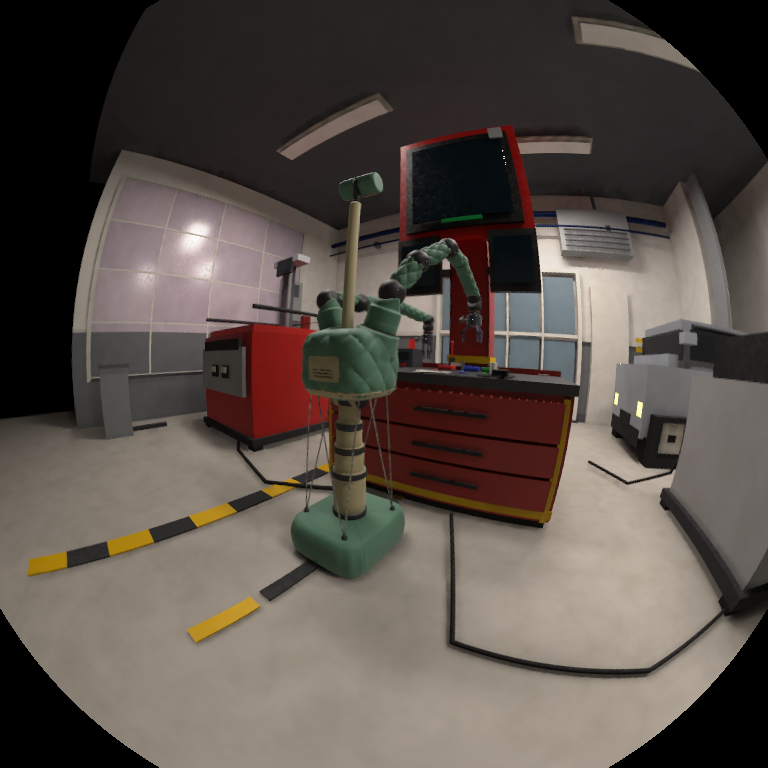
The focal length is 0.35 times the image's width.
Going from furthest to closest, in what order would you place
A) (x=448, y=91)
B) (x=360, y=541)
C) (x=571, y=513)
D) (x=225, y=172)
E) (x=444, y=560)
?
(x=225, y=172), (x=448, y=91), (x=571, y=513), (x=444, y=560), (x=360, y=541)

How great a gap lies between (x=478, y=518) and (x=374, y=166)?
5.272 m

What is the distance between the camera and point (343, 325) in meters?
1.108

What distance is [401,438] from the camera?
1.684 metres

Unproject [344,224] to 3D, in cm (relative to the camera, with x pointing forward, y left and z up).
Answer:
(607.9, 102.8, 415.0)

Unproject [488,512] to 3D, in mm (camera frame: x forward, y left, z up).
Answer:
(1429, -641, -788)

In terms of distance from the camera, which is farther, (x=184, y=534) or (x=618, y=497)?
(x=618, y=497)

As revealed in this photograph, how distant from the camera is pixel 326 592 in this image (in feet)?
2.865

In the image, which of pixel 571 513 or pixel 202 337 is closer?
pixel 571 513

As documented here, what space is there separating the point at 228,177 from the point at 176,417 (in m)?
4.486

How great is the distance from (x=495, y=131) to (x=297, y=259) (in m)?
3.017

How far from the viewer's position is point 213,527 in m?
1.169

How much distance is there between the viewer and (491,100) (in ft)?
6.011

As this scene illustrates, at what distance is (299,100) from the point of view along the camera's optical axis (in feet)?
6.450

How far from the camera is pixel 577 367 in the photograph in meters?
3.800

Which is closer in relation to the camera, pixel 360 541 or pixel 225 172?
pixel 360 541

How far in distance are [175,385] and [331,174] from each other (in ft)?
15.201

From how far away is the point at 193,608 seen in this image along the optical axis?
0.597m

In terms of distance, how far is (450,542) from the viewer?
1.193 m

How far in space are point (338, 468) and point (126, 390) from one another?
3107 millimetres

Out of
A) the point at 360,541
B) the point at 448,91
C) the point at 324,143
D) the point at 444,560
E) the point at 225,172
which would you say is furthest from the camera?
the point at 225,172

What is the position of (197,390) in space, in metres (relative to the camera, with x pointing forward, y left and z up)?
(3.769, 3.148, -0.110)

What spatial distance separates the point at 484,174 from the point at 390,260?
4.055 m
